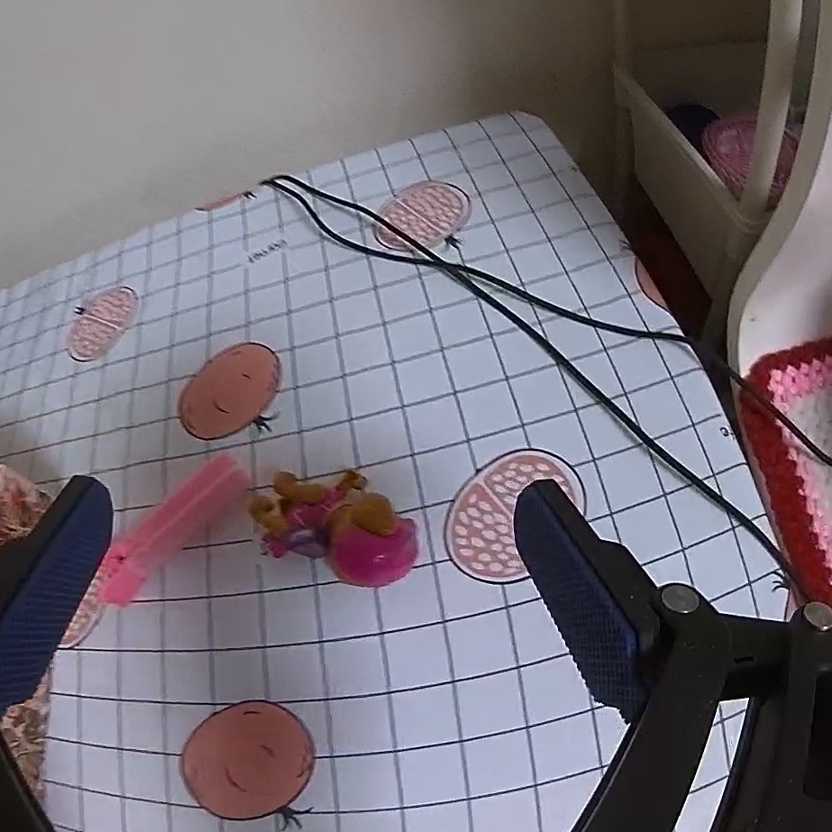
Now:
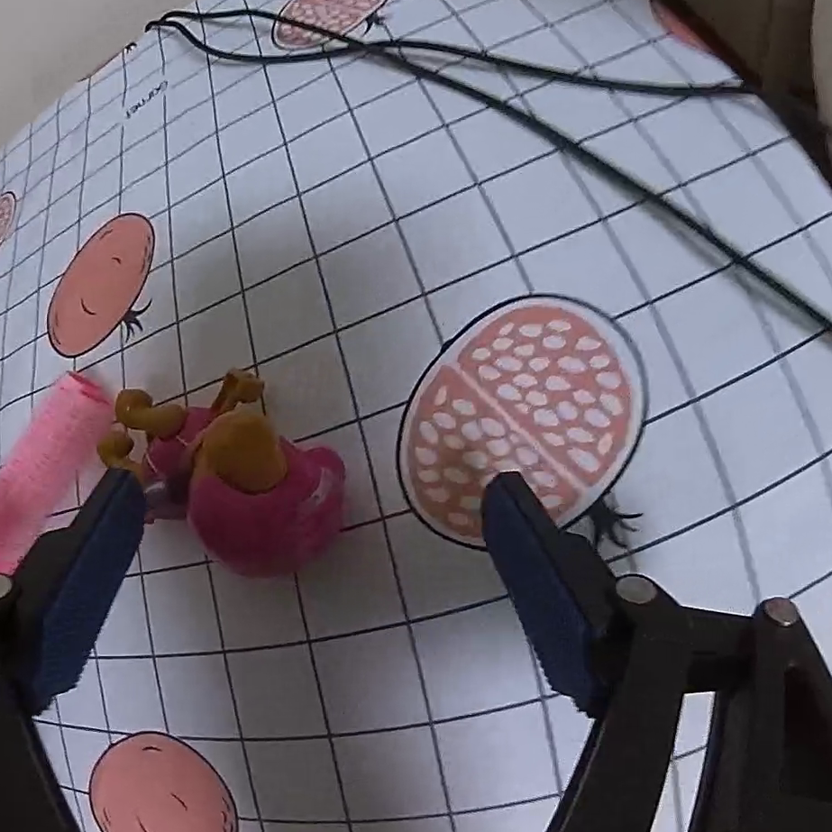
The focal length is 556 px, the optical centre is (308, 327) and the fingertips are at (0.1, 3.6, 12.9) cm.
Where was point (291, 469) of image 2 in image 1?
[399, 527]
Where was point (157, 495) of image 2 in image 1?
[303, 538]
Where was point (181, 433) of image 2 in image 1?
[324, 502]
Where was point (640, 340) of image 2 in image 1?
[585, 479]
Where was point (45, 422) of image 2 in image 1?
[198, 483]
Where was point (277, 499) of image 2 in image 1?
[391, 542]
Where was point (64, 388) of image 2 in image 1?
[219, 462]
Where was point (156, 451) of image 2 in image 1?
[303, 511]
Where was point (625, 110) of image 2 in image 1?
[601, 342]
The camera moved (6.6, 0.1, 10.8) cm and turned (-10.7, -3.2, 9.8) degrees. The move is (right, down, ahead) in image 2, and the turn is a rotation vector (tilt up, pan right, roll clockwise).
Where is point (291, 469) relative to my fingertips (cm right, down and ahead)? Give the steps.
Same point in image 1: (399, 527)
Lens distortion: too large to triangulate
Depth by eye ≈ 12.5 cm
Right of the camera = (x - centre x) × depth / focal length = (291 - 308) × 12.5 / 556 = -0.4 cm
Down from the camera = (y - centre y) × depth / focal length = (469 - 327) × 12.5 / 556 = 3.2 cm
From the fingertips = (right, down, depth) - fingertips = (-0.4, 3.2, 12.5) - (0.1, 3.6, 12.9) = (-0.5, -0.4, -0.4) cm
Is that point where the fingertips would close? yes
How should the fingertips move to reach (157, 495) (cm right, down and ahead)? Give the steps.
Same point in image 1: (303, 538)
Lens distortion: small
Corrected for the turn = (303, 538) rotated by (10.7, 3.2, -9.8) degrees = (359, 422)
Disparity in x = 359 - 157 = 202 px
Pixels from centre = 359 - 308 = 51 px
Depth = (focal length × move right - pixels from centre × move ahead) / disparity = (556 × 6.6 - 51 × 10.8) / 202 = (3669.6 - 550.8) / 202 = 3118.8 / 202 = 15.4 cm
Right of the camera ≈ -4.4 cm
Down from the camera ≈ 5.0 cm
From the fingertips = (right, down, depth) - fingertips = (-4.4, 5.0, 15.4) - (0.1, 3.6, 12.9) = (-4.5, 1.4, 2.5) cm
Is that point where the fingertips would close? no
